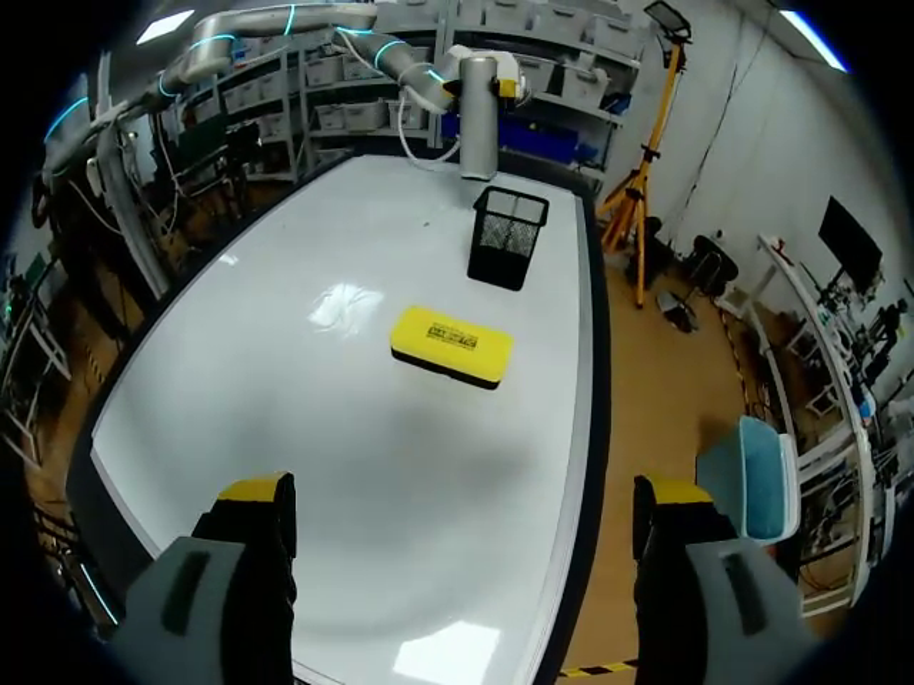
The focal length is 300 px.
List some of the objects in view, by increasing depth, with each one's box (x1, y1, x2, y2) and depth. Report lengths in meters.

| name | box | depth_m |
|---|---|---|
| white workbench | [91, 157, 594, 685] | 0.203 |
| yellow whiteboard eraser | [391, 307, 513, 390] | 0.274 |
| black mesh pen holder | [467, 187, 548, 291] | 0.300 |
| gray metal cylinder | [460, 57, 498, 180] | 0.323 |
| yellow tripod | [597, 36, 687, 308] | 1.554 |
| gray storage bin | [343, 100, 388, 131] | 1.581 |
| gray storage bin | [387, 100, 427, 130] | 1.601 |
| gray storage bin | [316, 104, 346, 130] | 1.643 |

